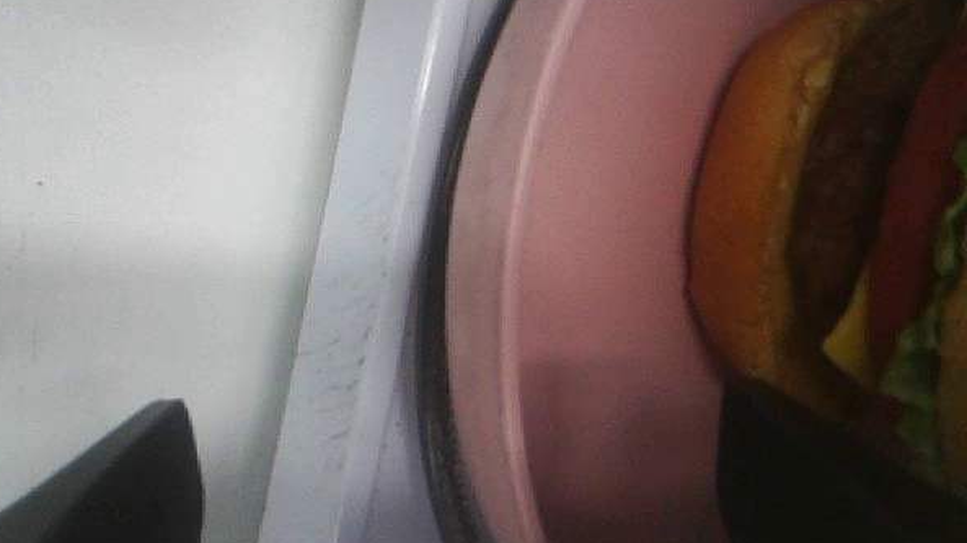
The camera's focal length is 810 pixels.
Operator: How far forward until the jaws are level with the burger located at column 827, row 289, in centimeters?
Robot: 4.8 cm.
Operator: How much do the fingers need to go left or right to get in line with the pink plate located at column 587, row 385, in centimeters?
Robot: Right 3.3 cm.
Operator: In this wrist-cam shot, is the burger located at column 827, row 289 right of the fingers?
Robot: Yes.
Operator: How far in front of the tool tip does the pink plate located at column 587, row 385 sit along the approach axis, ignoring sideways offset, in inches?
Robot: 2.2 in.
